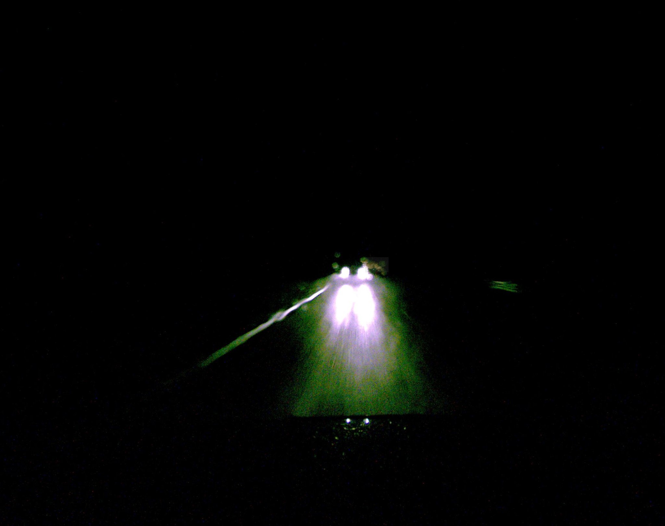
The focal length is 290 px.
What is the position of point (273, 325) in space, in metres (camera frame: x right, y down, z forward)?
(-1.65, 1.74, 8.40)

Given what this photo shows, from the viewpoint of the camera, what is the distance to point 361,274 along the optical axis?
26.2 meters

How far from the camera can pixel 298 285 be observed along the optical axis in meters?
18.7

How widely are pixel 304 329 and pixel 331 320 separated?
1.38 metres

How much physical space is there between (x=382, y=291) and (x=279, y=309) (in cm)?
863

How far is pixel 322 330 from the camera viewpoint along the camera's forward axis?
7635 mm

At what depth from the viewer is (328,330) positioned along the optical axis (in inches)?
300

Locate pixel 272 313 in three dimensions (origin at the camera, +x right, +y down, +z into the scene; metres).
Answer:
(-1.92, 1.62, 9.62)

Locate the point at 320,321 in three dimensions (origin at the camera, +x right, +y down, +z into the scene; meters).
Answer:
(-0.37, 1.76, 8.96)

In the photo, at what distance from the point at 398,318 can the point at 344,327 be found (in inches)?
84.9

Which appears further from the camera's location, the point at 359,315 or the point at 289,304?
the point at 289,304

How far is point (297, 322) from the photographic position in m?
8.79

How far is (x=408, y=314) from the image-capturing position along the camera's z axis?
9546 mm

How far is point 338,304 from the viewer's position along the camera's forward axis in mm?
12223

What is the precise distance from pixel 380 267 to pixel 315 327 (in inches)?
2266

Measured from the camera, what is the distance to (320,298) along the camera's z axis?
48.6 feet

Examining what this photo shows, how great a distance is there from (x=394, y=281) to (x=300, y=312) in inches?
614

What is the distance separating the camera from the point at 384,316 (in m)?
9.52

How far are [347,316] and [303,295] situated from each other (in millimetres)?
5573
